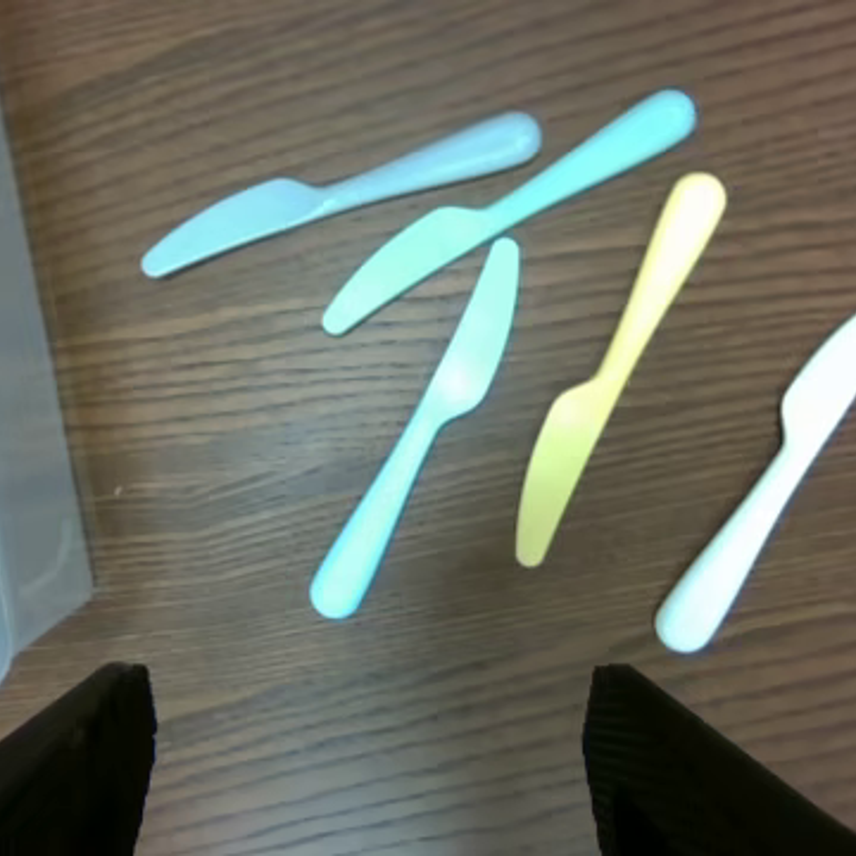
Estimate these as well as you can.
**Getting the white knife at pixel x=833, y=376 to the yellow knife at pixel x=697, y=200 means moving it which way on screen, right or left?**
left

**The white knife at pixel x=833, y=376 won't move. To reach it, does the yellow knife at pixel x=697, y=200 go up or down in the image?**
down

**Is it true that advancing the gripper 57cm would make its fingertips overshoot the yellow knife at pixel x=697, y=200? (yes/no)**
yes

